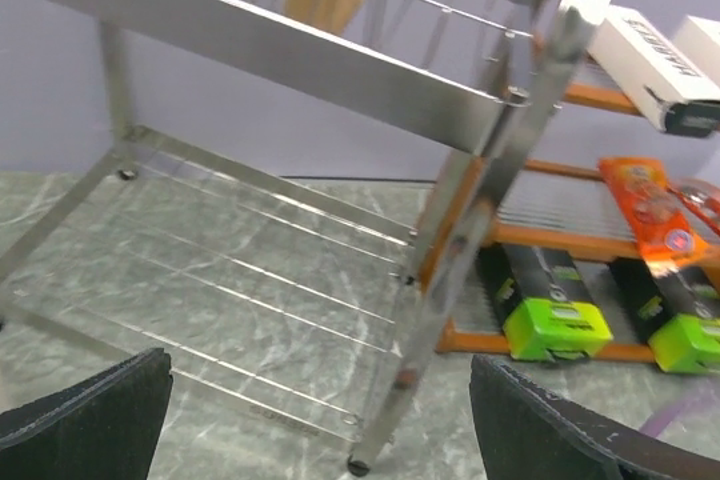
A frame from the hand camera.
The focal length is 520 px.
1. If the photo is flipped horizontally, on which side of the black-and-lime pack @ (550, 319) would the orange pack @ (671, 246) appear: left or right? Answer in JSON.
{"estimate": "left"}
2. From the camera's view, which side of the orange pack @ (671, 246) faces away from the black-and-lime pack @ (550, 319), left or right, so a sideways reach there won't hit the black-and-lime pack @ (550, 319)? Answer in JSON.
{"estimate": "right"}
